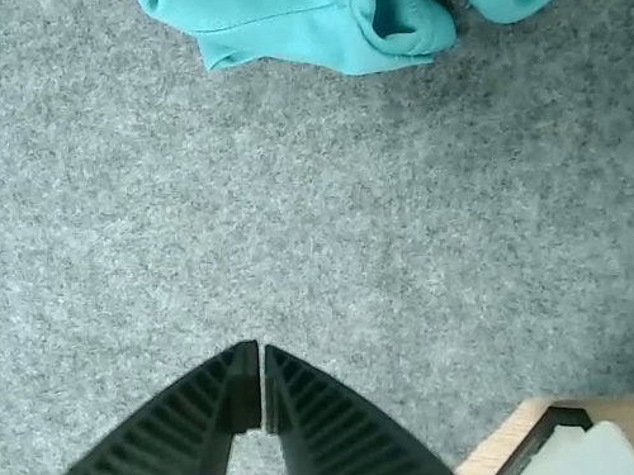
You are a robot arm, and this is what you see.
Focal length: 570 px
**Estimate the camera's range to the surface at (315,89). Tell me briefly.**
Looks like 22.1 cm.

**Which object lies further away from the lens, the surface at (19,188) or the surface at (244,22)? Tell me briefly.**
The surface at (19,188) is farther.

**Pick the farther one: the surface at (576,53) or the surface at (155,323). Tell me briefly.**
The surface at (155,323) sits farther back.

